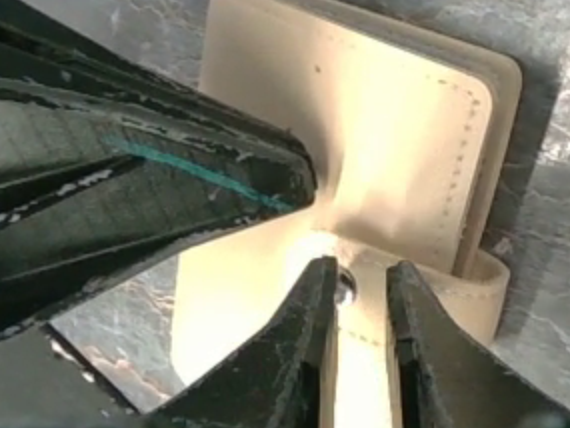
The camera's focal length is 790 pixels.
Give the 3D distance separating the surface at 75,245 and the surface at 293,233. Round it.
5 centimetres
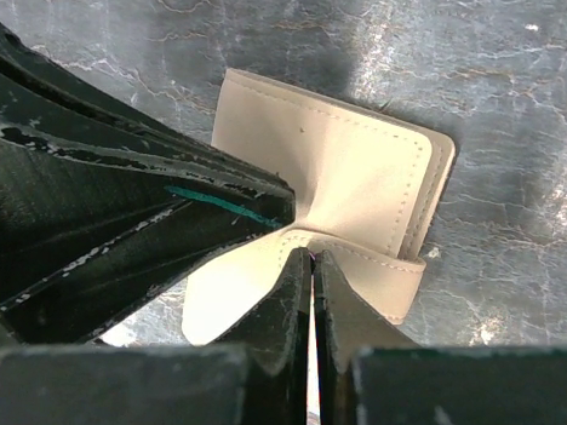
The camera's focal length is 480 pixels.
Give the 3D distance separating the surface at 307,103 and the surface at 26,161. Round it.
8 centimetres
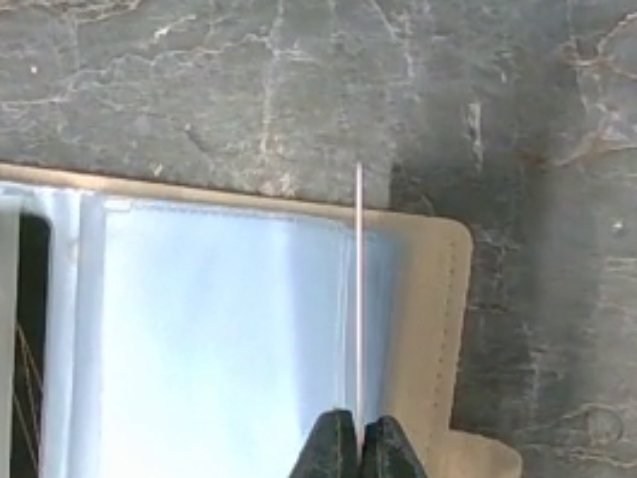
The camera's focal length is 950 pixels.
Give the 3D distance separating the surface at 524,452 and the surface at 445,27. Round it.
8 centimetres
